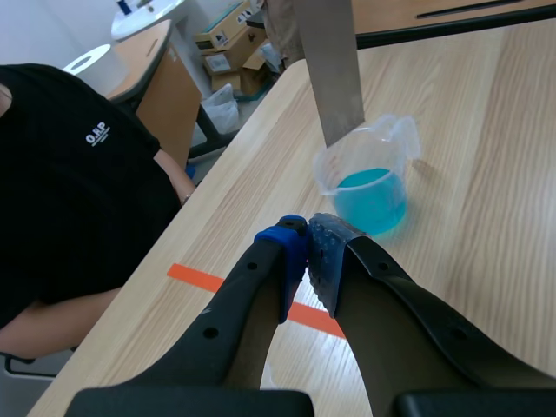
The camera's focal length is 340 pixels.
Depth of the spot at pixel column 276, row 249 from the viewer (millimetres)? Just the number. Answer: 101
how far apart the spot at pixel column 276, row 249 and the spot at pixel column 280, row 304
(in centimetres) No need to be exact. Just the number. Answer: 2
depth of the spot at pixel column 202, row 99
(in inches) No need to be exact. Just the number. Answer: 88
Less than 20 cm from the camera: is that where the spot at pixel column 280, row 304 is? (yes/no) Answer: yes
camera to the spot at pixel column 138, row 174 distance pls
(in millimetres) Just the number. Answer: 704
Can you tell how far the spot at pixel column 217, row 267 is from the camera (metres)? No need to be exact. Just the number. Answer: 0.44
